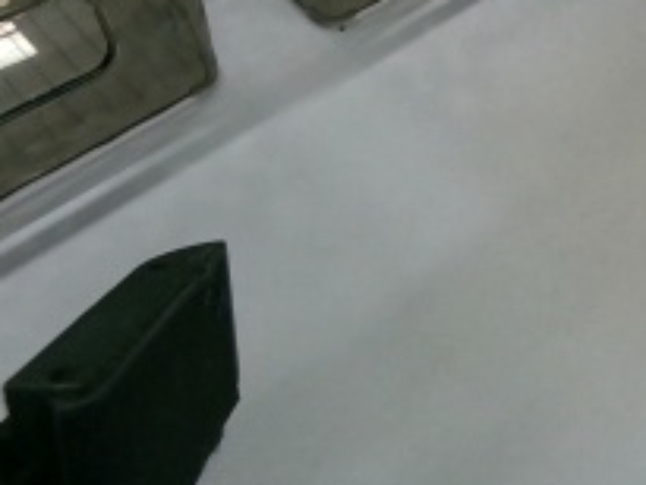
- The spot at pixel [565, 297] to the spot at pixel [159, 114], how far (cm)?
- roughly 15.1 cm
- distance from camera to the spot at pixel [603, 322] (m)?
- It's about 0.203 m away.
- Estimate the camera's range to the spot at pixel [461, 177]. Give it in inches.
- 9.1 in, roughly.
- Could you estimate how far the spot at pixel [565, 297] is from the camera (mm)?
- It's about 208 mm away.
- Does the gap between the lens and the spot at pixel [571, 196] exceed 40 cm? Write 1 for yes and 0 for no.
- 0
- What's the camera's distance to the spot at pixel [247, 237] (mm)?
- Maybe 224 mm.
